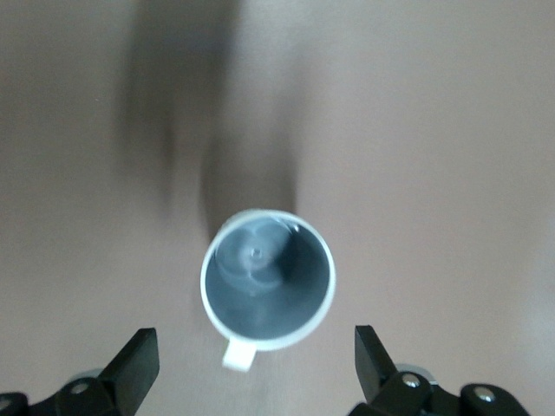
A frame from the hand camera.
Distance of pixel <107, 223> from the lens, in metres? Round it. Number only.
0.28

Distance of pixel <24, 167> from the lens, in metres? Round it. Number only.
0.27

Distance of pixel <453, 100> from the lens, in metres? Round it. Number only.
0.32

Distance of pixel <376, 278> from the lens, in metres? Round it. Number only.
0.32

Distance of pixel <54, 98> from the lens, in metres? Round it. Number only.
0.27

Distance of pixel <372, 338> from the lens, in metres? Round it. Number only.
0.13

